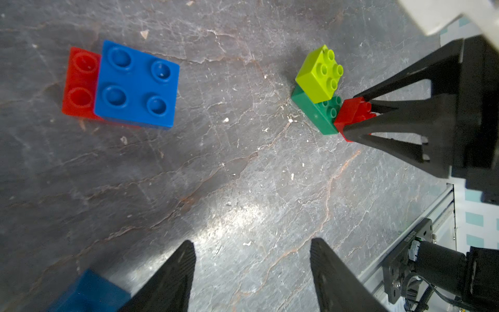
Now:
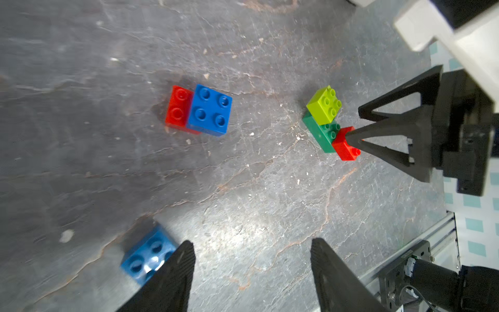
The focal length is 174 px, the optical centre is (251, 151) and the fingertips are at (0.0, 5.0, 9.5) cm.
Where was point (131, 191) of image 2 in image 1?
[26, 231]
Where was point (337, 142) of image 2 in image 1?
[338, 121]
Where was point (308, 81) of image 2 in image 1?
[301, 41]
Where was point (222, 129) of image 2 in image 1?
[163, 119]
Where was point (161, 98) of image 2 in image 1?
[62, 73]
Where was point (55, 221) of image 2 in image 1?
out of view
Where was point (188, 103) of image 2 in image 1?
[95, 78]
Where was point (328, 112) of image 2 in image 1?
[326, 85]
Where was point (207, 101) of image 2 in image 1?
[129, 73]
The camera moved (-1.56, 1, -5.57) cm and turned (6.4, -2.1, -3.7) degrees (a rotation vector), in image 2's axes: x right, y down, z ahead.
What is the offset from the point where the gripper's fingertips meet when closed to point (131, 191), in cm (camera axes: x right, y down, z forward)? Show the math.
Same point in image 1: (26, 231)
Lens distortion: small
Without the rotation = (26, 231) rotated by (-6.4, 2.1, 3.7) degrees = (26, 236)
Shift in x = 26 − 131 = -105 px
Pixels from centre = 26 − 251 = -225 px
Depth = (focal length × move right − pixels from centre × move ahead) ÷ shift = (174 × (-1.56) − (-225) × (-5.57)) ÷ (-105) = (-271.44 − 1253.25) ÷ (-105) = -1524.69 ÷ (-105) = 14.5 cm
Right of the camera ≈ -10.0 cm
Down from the camera ≈ 3.1 cm
From the fingertips = (right, down, depth) − fingertips = (-10.0, 3.1, 14.5) − (0.0, 5.0, 9.5) = (-10.0, -1.9, 5.0) cm
Would the fingertips close on that exact spot? no
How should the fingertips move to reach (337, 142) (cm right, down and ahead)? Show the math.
Same point in image 1: (338, 121)
Lens distortion: small
Without the rotation = (338, 121) rotated by (-6.4, 2.1, 3.7) degrees = (346, 146)
Shift in x = 346 − 337 = 9 px, too small to triangulate
Depth by eye ≈ 23.3 cm
Right of the camera = (x − centre x) × depth ÷ focal length = (337 − 251) × 23.3 ÷ 174 = 11.5 cm
Down from the camera = (y − centre y) × depth ÷ focal length = (142 − 151) × 23.3 ÷ 174 = -1.2 cm
From the fingertips = (right, down, depth) − fingertips = (11.5, -1.2, 23.3) − (0.0, 5.0, 9.5) = (11.5, -6.2, 13.8) cm
Would the fingertips close on that exact spot? no
